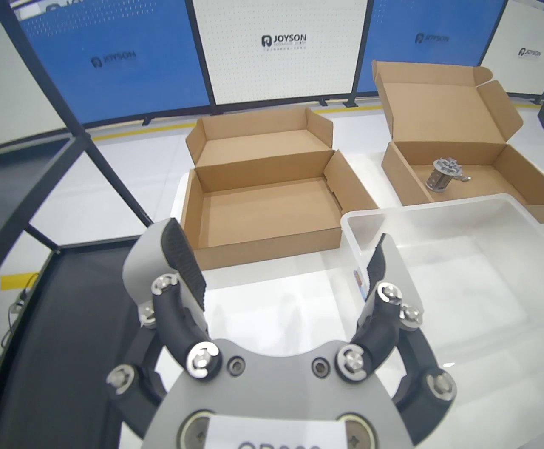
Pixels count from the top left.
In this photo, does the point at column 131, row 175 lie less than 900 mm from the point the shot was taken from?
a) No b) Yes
a
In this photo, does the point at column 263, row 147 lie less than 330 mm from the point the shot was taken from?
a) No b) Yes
a
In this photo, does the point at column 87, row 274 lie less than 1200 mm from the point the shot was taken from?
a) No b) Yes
b
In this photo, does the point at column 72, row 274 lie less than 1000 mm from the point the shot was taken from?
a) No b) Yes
b
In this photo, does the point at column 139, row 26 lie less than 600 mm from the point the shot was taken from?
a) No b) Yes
a
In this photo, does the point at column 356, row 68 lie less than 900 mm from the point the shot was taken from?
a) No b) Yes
a
